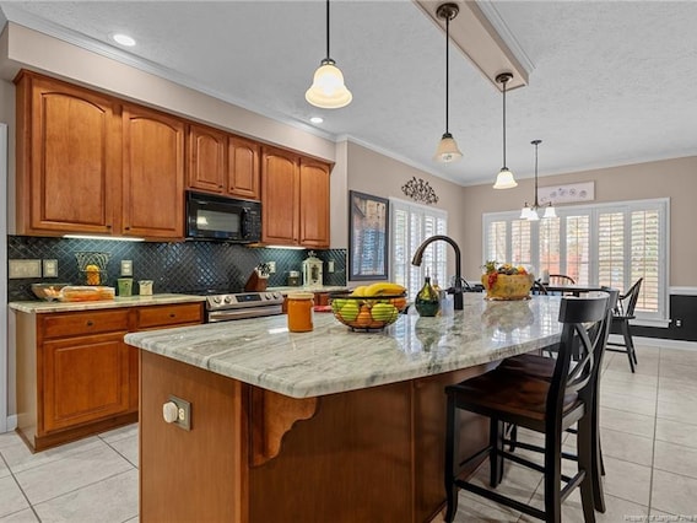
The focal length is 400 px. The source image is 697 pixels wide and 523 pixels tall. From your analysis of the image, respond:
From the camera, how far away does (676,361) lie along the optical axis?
4504 mm

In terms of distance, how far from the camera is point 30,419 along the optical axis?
261 cm

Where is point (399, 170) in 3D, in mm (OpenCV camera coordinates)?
(730, -1300, 5601)

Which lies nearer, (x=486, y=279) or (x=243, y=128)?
(x=486, y=279)

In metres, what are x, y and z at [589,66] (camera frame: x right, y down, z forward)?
(1.88, -1.52, 3.02)

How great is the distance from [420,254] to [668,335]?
5.40 m

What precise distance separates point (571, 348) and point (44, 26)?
11.6 feet

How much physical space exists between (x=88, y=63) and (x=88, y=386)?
2.23 metres

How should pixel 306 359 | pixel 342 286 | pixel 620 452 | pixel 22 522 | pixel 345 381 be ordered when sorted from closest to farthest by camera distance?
pixel 345 381
pixel 306 359
pixel 22 522
pixel 620 452
pixel 342 286

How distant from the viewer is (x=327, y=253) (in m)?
4.84

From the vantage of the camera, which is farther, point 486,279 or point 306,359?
point 486,279

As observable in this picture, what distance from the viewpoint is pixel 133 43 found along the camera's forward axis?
9.37ft

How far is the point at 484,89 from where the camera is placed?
11.1ft

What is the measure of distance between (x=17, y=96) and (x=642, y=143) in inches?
248

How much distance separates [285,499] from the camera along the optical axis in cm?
121

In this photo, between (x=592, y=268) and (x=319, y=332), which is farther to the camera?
(x=592, y=268)

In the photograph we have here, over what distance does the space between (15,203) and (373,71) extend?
2.73 metres

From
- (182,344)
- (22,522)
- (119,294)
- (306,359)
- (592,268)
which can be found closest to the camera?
(306,359)

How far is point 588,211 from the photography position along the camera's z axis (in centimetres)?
588

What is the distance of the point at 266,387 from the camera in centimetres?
87

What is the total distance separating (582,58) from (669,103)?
153 cm

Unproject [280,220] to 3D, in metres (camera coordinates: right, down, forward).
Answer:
(-0.72, -0.44, 4.23)

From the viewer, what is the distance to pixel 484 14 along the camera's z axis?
2361 mm
